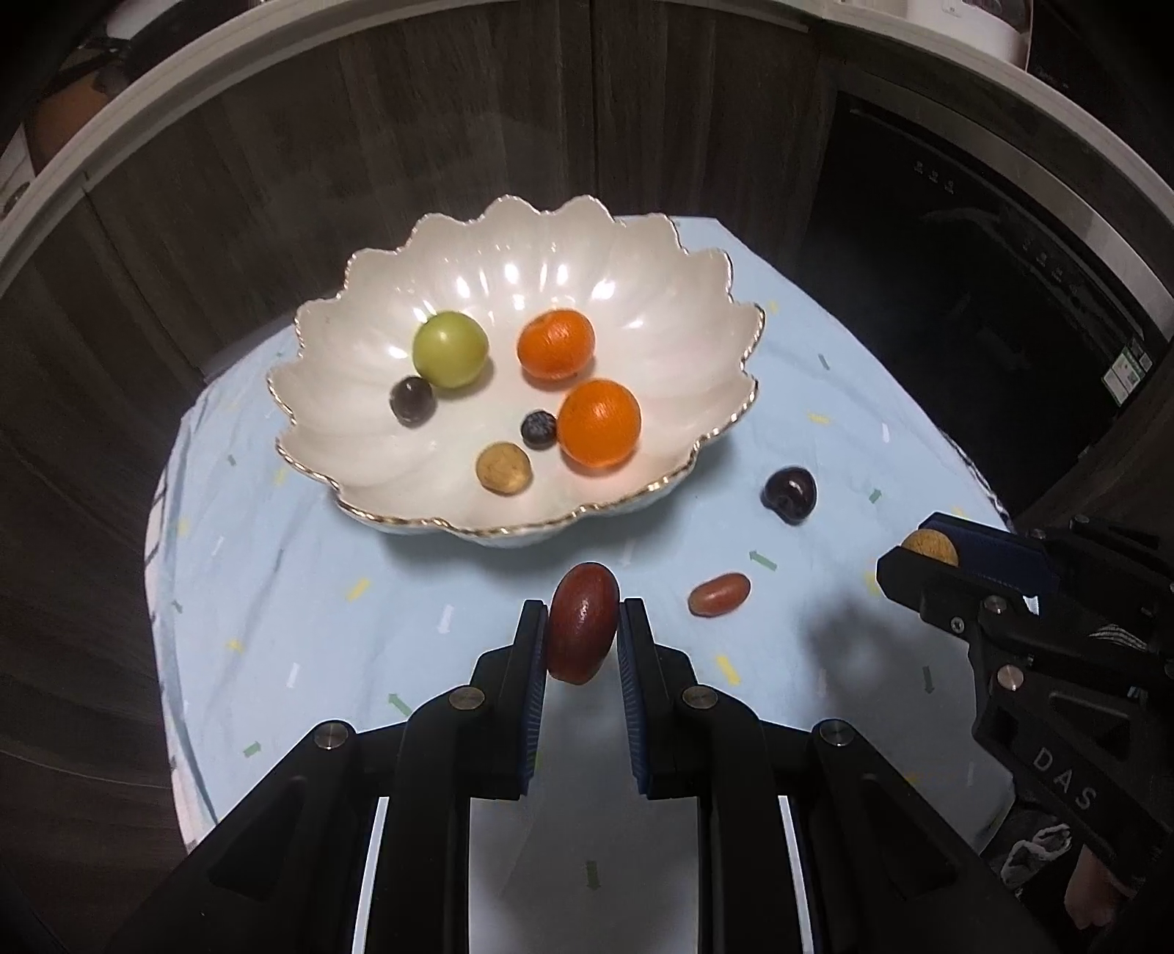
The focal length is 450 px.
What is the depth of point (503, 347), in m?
0.30
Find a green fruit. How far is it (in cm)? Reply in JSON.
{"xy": [450, 346], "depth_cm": 24.6}
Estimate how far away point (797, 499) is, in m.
0.22
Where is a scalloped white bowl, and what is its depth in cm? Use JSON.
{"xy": [674, 339], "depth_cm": 28.0}
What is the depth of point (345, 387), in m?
0.26
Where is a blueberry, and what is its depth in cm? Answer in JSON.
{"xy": [789, 492], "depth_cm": 21.9}
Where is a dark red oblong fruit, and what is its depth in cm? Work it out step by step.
Position in the image: (585, 607)
Edges: (574, 683), (590, 562)
Apparent size = √((590 − 574)² + (683 − 562)²) = 122 px
True size ≈ 3.3 cm
Depth = focal length × true size ÷ apparent size = 450 × 3.3 ÷ 122 = 12.2 cm
